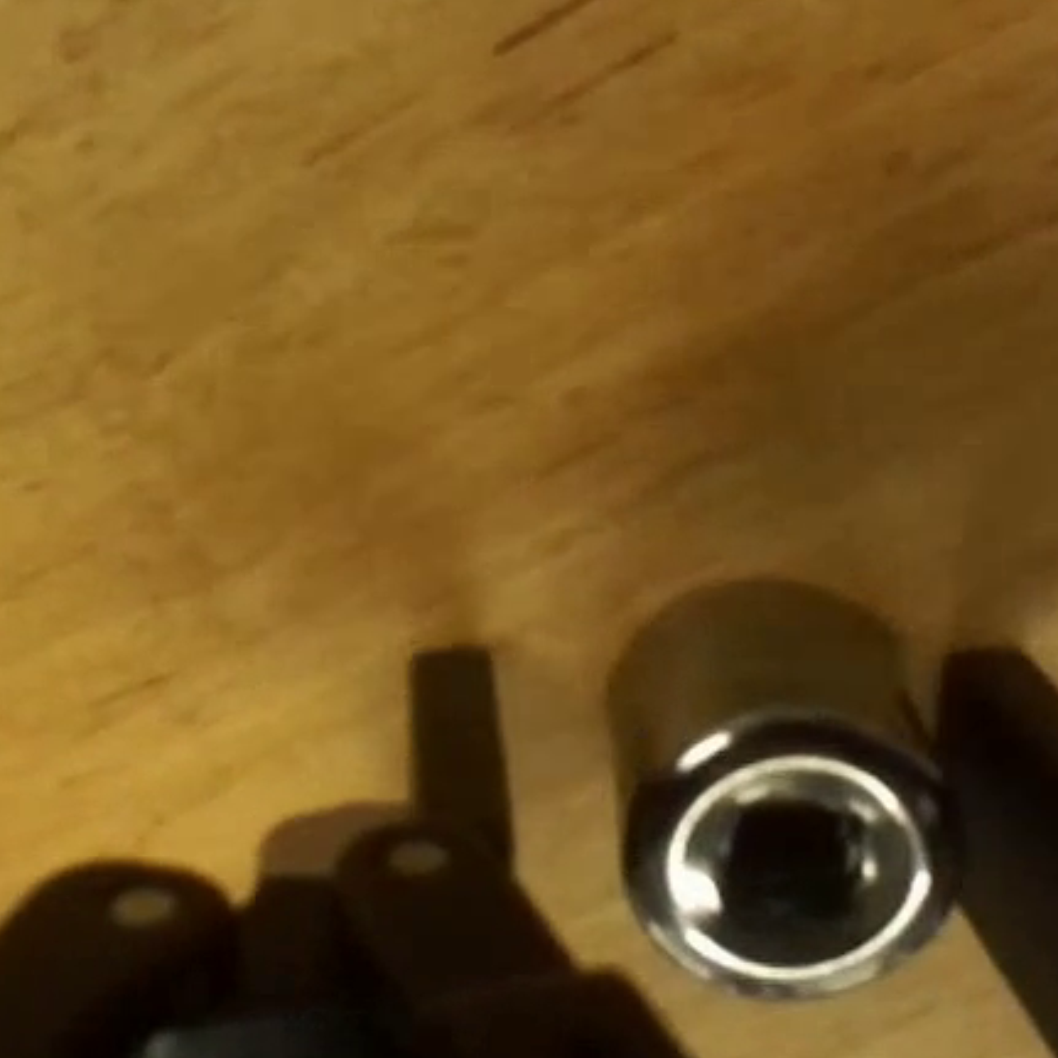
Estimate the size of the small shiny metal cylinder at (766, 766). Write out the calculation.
Physical span ≈ 3.6 cm
Edges: (730, 582), (813, 996)
Span in pixels = √((813 − 730)² + (996 − 582)²) = 422 px
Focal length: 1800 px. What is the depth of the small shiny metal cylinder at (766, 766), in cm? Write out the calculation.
Distance from the camera = focal length × physical span ÷ span in pixels = 1800 × 3.6 ÷ 422 = 15.4 cm
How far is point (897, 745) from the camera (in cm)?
14.7
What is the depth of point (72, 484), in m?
0.163
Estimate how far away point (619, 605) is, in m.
0.164
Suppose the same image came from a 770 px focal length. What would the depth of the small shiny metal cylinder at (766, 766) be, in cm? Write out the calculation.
Distance from the camera = focal length × physical span ÷ span in pixels = 770 × 3.6 ÷ 422 = 6.6 cm
